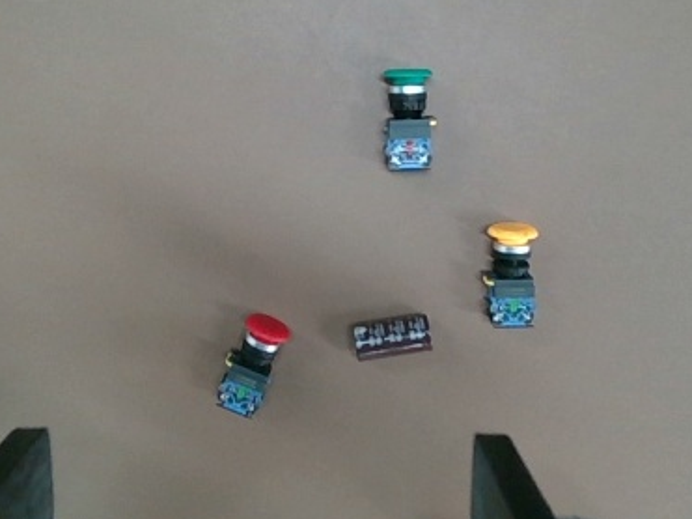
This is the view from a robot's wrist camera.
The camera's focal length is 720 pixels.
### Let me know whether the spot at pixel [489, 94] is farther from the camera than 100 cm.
nope

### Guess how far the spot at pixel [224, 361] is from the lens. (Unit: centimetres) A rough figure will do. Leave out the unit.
62

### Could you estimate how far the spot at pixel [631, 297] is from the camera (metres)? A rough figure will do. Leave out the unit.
0.61

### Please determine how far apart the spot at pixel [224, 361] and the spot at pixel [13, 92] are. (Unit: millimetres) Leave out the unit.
283

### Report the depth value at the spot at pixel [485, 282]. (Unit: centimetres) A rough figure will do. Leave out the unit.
59

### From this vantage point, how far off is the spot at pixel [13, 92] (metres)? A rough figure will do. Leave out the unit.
0.57

